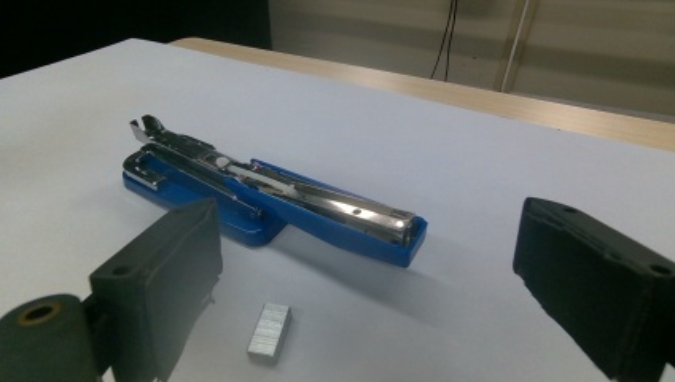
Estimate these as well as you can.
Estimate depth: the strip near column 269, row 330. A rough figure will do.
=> Around 15 cm.
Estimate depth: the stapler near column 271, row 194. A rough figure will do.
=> Around 19 cm.
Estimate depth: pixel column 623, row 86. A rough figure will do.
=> Around 113 cm.
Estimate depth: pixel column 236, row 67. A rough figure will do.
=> Around 42 cm.
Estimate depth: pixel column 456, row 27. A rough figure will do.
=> Around 125 cm.
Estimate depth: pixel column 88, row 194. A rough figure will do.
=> Around 24 cm.
